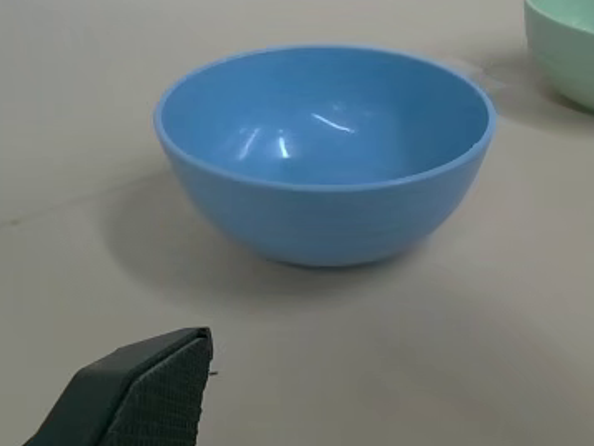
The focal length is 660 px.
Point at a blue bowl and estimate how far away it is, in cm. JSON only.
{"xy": [323, 147], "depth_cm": 31.7}
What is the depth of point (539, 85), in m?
0.412
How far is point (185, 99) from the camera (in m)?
0.275
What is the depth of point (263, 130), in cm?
31.3
